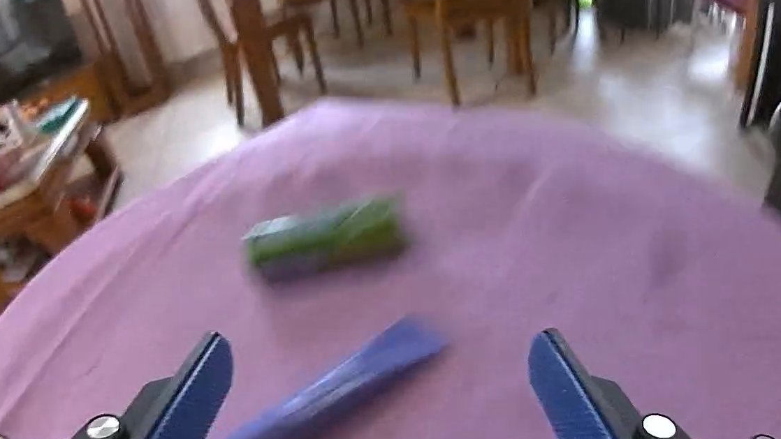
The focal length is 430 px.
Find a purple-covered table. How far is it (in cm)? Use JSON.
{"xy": [618, 264], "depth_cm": 18.9}
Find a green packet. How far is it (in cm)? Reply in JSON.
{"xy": [328, 236], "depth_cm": 21.6}
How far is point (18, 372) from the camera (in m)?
0.186
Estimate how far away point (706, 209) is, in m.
0.197
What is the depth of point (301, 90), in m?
2.155
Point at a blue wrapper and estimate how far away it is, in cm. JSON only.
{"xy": [335, 400], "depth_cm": 15.9}
